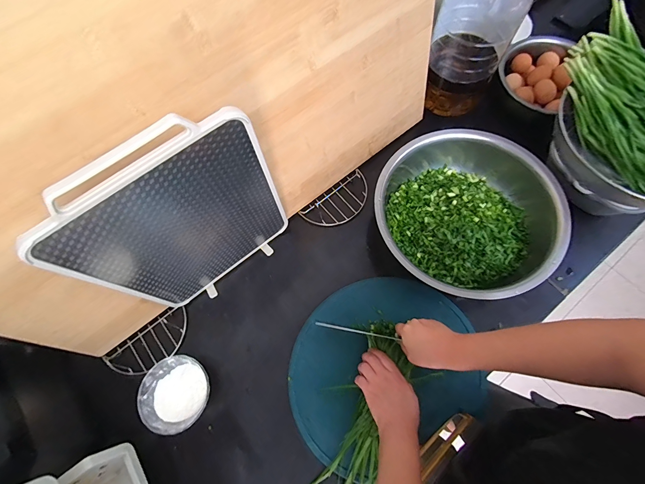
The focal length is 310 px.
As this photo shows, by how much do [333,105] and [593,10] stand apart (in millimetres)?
1099

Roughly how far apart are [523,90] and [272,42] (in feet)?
1.94

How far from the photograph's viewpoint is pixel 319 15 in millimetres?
429

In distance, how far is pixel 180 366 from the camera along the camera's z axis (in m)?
0.57

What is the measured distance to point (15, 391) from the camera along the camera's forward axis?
0.47 metres

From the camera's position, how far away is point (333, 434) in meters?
0.53

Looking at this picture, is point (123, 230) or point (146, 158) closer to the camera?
point (146, 158)

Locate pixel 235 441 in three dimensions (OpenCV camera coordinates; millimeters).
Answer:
(-155, 356, 548)

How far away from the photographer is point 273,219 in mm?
614

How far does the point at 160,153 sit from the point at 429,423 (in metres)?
0.59

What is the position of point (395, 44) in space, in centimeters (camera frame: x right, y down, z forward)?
(13.2, -35.5, 55.1)

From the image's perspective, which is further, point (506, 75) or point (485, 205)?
point (506, 75)

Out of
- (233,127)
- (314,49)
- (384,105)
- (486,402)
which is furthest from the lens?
(384,105)

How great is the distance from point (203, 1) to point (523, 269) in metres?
0.66

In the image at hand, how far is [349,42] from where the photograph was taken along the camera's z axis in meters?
0.49

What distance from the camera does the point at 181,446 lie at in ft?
1.82

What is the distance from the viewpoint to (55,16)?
27.7 centimetres

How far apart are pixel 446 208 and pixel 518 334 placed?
0.28 m

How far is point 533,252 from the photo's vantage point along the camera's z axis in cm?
59.6

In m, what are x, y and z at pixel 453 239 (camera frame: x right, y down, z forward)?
(0.245, -0.004, 0.575)

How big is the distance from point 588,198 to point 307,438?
692 mm

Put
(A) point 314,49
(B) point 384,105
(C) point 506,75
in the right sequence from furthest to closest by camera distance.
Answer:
(C) point 506,75
(B) point 384,105
(A) point 314,49

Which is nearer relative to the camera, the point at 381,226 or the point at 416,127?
the point at 381,226
